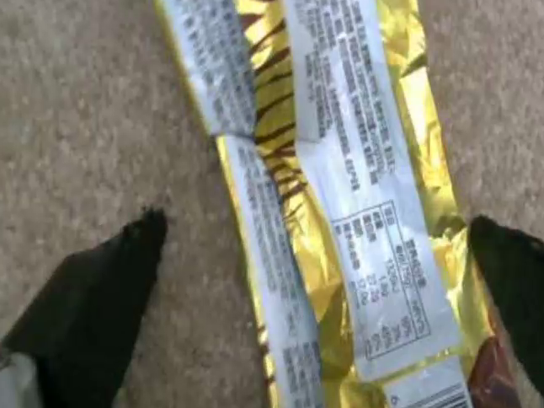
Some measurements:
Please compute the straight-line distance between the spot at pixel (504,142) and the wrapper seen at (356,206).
about 2.8 in
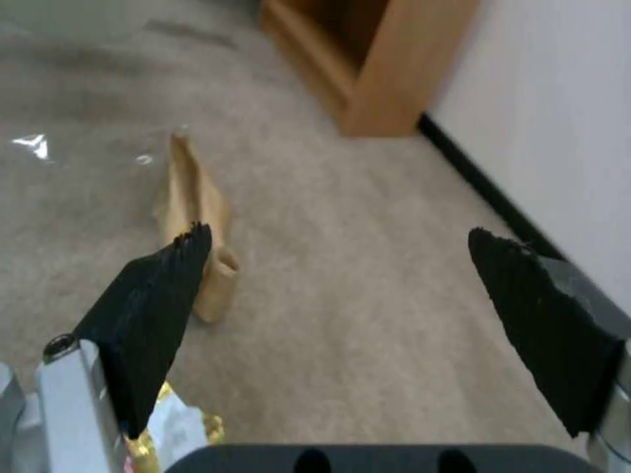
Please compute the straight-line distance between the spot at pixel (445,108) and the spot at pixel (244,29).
about 23.3 in
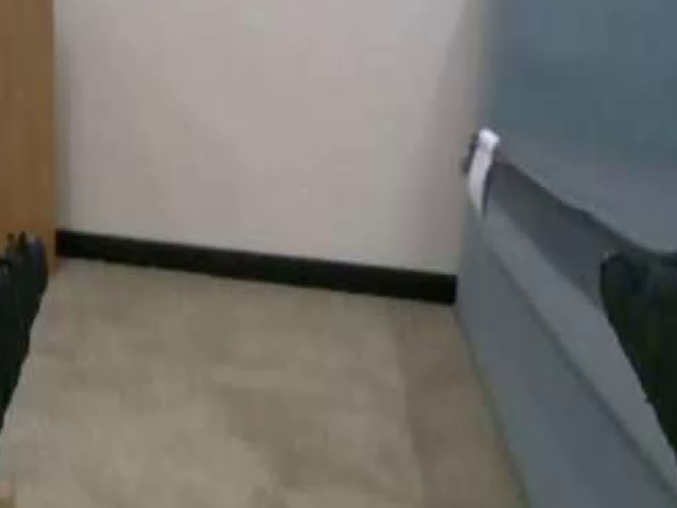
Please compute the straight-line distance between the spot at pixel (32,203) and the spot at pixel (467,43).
about 34.4 in
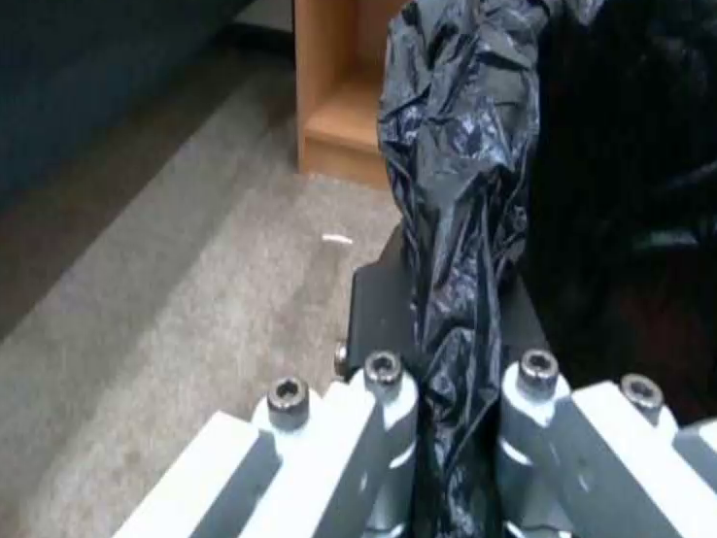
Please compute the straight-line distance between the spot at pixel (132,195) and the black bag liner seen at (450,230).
about 30.5 in
